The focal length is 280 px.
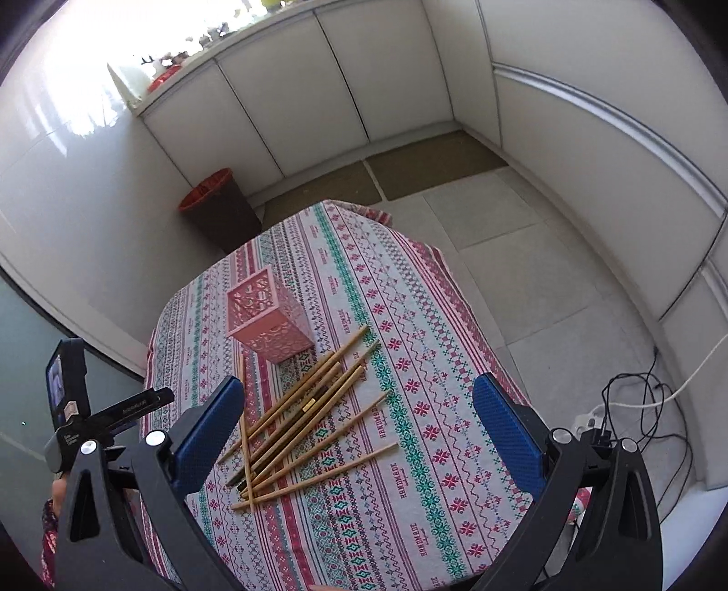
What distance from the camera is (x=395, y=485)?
24.0 centimetres

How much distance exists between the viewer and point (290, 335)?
34.0 cm

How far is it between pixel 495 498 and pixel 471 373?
0.461 ft

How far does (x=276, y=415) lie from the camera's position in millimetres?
326

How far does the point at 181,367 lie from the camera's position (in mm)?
443

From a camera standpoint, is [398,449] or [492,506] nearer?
[492,506]

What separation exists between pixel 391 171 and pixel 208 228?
75.9cm

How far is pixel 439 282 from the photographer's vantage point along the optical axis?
36.8 centimetres

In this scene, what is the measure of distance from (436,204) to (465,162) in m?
0.279

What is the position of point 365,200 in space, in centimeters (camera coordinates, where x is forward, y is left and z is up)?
(97.9, -2.3, 36.3)

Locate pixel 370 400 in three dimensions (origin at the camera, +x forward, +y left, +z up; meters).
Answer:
(0.304, -0.012, -0.114)

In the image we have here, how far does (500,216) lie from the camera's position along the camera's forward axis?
2.396 feet

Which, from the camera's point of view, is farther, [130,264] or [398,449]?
[130,264]

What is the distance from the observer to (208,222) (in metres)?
0.916

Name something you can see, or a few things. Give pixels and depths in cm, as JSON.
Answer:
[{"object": "chopsticks", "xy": [309, 423], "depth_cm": 30.5}, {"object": "bin", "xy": [218, 209], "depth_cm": 89.7}, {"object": "tabletop", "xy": [409, 454], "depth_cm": 25.5}, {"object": "basket", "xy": [268, 318], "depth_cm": 30.2}]

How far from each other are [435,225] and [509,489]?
72.6cm

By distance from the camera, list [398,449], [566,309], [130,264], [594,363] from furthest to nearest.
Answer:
[130,264] → [566,309] → [594,363] → [398,449]

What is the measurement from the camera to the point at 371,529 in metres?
0.216
